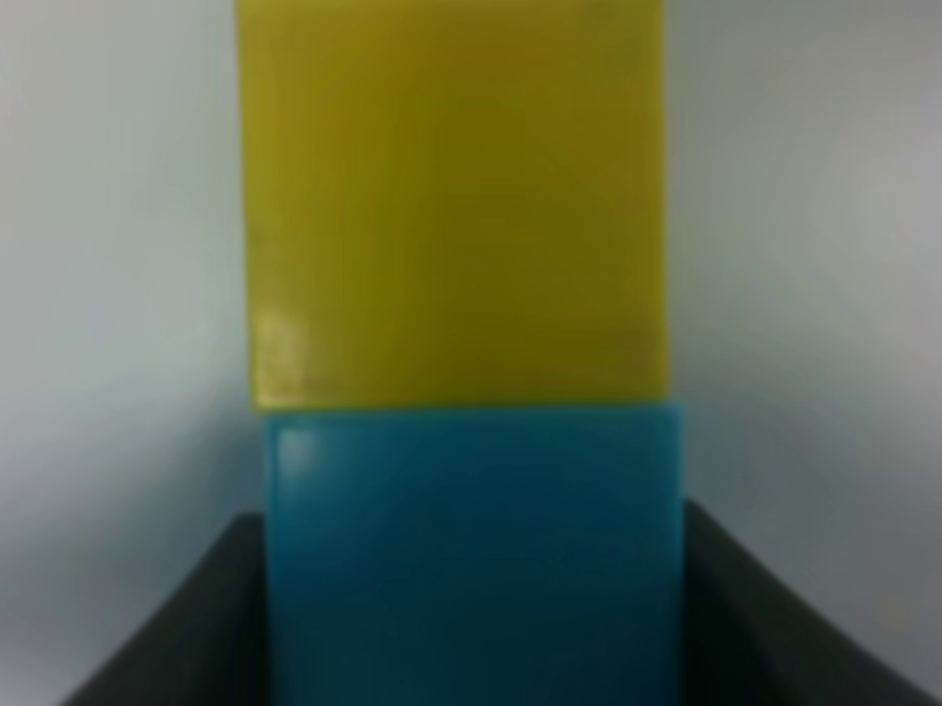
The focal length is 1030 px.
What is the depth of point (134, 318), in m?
0.142
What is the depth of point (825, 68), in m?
0.140
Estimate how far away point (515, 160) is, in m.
0.111
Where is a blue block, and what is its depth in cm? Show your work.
Pixel: (469, 521)
Edge pixels: (267, 555), (683, 555)
Span in the image = 683 − 267 = 416 px
True span ≈ 4.4 cm
Distance = focal length × true span / span in the image = 1030 × 4.4 / 416 = 10.9 cm
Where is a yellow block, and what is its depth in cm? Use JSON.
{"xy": [455, 197], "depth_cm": 11.2}
